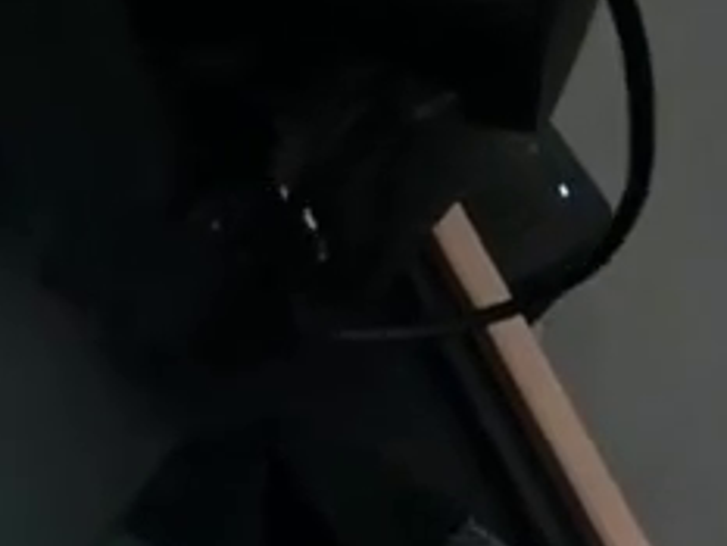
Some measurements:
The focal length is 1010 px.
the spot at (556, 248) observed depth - 33 in
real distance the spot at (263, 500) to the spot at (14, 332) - 14 in
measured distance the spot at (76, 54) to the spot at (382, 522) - 17 in
